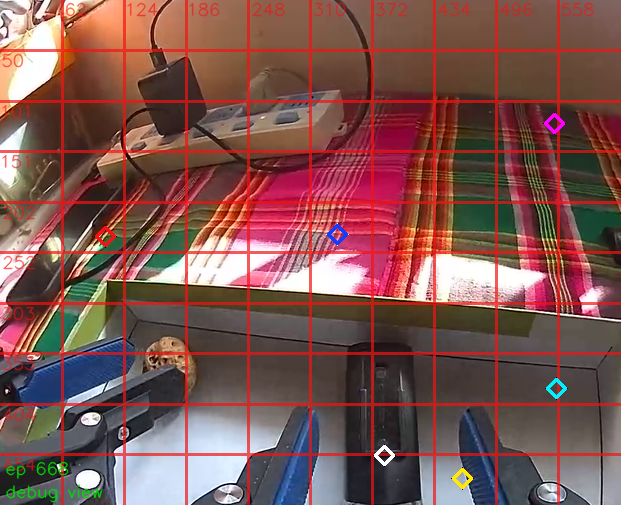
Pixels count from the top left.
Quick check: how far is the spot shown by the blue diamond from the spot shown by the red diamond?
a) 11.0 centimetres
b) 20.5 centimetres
b) 20.5 centimetres
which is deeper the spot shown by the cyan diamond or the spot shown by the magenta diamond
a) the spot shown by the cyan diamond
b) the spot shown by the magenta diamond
b) the spot shown by the magenta diamond
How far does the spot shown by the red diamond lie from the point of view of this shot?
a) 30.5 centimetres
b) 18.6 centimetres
a) 30.5 centimetres
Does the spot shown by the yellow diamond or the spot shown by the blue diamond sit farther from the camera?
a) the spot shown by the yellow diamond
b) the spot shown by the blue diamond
b) the spot shown by the blue diamond
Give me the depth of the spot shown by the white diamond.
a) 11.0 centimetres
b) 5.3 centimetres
a) 11.0 centimetres
